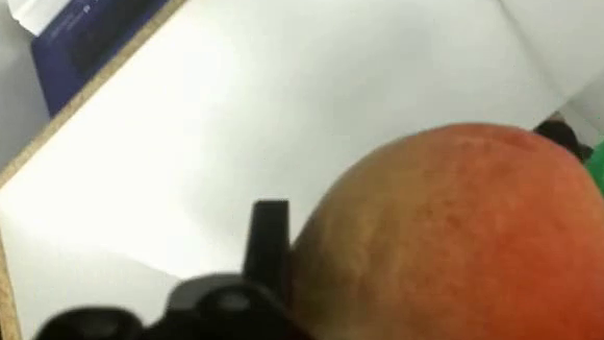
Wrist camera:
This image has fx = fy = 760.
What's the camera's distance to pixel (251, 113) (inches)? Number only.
18.4

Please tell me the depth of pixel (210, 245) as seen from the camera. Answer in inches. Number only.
20.4

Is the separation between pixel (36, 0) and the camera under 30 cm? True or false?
False.

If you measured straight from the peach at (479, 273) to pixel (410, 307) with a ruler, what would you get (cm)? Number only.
1.4

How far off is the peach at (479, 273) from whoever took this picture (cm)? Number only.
13.4

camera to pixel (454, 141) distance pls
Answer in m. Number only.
0.153

